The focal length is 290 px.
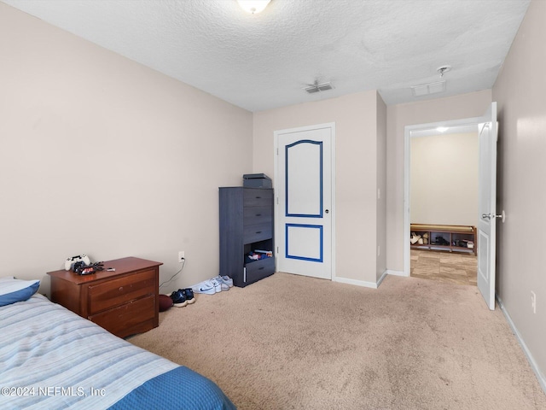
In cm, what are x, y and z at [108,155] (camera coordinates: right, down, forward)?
(-148, -44, 259)

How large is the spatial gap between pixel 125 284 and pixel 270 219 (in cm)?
233

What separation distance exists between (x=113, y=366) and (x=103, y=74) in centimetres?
249

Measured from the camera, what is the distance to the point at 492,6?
6.57ft

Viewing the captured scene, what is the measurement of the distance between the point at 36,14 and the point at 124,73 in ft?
2.33

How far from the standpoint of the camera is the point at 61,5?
1.99 meters

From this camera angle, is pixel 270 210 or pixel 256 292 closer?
pixel 256 292

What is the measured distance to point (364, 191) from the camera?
3625 mm

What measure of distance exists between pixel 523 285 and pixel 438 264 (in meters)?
2.85

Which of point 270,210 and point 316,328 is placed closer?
point 316,328

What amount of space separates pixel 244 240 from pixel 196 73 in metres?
1.99

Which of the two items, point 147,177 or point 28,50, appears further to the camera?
point 147,177

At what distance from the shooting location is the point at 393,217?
4117mm

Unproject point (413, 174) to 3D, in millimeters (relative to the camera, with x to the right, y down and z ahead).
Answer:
(3196, -690, 6543)

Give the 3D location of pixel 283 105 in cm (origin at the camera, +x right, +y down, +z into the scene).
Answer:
(15, -144, 415)

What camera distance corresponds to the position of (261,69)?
296 centimetres

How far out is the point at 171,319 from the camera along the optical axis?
2.62 metres

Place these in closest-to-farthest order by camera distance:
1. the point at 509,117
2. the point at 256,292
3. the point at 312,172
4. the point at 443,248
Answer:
the point at 509,117
the point at 256,292
the point at 312,172
the point at 443,248

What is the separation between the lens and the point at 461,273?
4.23 meters

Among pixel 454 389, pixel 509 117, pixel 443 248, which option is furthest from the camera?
pixel 443 248

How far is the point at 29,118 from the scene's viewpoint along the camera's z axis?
2096 millimetres

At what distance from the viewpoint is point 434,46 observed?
8.29 ft

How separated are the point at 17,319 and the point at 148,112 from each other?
6.97 ft
